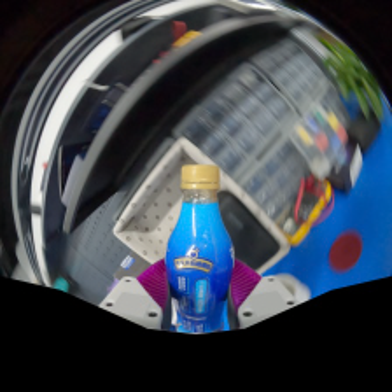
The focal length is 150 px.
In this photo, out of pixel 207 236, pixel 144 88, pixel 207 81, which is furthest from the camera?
pixel 207 81

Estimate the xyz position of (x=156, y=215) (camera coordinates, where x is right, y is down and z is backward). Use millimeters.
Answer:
(-99, 51, -363)

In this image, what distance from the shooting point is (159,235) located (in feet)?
1.247

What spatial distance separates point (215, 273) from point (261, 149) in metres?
0.327

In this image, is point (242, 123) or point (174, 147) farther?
point (242, 123)

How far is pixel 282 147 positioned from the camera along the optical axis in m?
0.332

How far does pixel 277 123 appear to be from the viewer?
312mm

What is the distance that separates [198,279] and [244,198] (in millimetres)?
199

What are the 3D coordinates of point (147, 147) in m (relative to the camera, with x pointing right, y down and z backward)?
(-0.163, -0.157, -0.472)

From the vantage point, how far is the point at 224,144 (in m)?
0.333

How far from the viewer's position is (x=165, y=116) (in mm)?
385

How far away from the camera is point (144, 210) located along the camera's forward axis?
0.357m

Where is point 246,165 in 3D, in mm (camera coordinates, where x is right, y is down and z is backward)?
(117, -71, -348)

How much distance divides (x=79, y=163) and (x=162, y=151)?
0.671ft

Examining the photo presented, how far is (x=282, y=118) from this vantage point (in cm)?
30.5

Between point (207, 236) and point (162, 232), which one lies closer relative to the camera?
point (207, 236)

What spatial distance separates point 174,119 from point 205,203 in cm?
42.5

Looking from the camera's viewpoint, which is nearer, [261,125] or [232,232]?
[232,232]

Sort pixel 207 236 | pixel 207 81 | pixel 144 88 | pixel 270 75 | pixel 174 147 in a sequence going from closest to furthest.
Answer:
pixel 207 236
pixel 144 88
pixel 174 147
pixel 270 75
pixel 207 81

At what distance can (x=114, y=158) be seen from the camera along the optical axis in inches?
11.46

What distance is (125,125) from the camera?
21.0 cm

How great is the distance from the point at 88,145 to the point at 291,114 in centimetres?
54.8

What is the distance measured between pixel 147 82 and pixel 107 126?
8.8 centimetres
